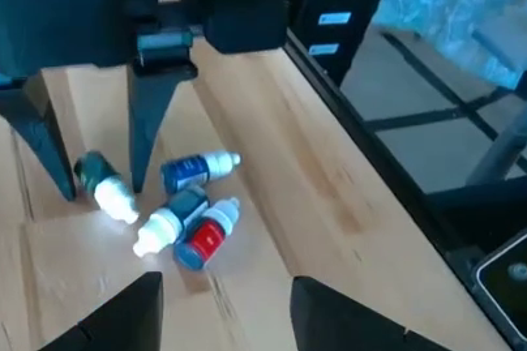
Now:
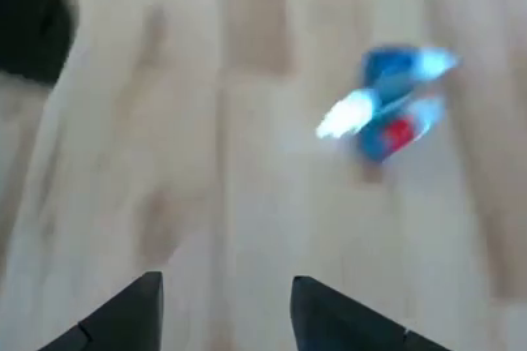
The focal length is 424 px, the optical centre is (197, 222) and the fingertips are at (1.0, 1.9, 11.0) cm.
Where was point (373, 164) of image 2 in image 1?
[193, 272]
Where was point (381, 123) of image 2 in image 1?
[187, 231]
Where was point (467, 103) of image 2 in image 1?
[261, 192]
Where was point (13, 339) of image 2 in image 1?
out of view
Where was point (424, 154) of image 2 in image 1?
[237, 247]
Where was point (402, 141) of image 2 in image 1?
[212, 246]
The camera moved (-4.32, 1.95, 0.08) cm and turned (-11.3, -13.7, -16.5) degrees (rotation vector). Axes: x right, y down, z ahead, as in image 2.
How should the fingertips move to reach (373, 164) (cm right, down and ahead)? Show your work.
In image 1: (193, 272)
Lens distortion: small
Without the rotation = (193, 272) rotated by (11.3, 13.7, 16.5) degrees = (293, 201)
Parallax in x = 293 - 373 = -80 px
Pixels from centre = 293 - 197 = 96 px
Depth = (focal length × move right - pixels from centre × move ahead) / parallax = (424 × (-4.32) - 96 × 0.08) / (-80) = (-1831.68 - 7.68) / (-80) = -1839.36 / (-80) = 23.0 cm
Right of the camera = (x - centre x) × depth / focal length = (373 - 197) × 23.0 / 424 = 9.5 cm
Down from the camera = (y - centre y) × depth / focal length = (164 - 222) × 23.0 / 424 = -3.1 cm
Offset = (right, down, depth) - fingertips = (9.5, -3.1, 23.0) - (1.0, 1.9, 11.0) = (8.5, -5.0, 12.0) cm
Is that point where the fingertips would close? no
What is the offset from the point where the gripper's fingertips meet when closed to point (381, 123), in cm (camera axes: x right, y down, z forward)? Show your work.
In image 1: (187, 231)
Lens distortion: small
Without the rotation = (187, 231) rotated by (11.3, 13.7, 16.5) degrees = (299, 158)
Parallax in x = 299 - 381 = -82 px
Pixels from centre = 299 - 197 = 102 px
Depth = (focal length × move right - pixels from centre × move ahead) / parallax = (424 × (-4.32) - 102 × 0.08) / (-82) = (-1831.68 - 8.16) / (-82) = -1839.84 / (-82) = 22.4 cm
Right of the camera = (x - centre x) × depth / focal length = (381 - 197) × 22.4 / 424 = 9.7 cm
Down from the camera = (y - centre y) × depth / focal length = (123 - 222) × 22.4 / 424 = -5.2 cm
Offset = (right, down, depth) - fingertips = (9.7, -5.2, 22.4) - (1.0, 1.9, 11.0) = (8.7, -7.1, 11.4) cm
Is that point where the fingertips would close? no
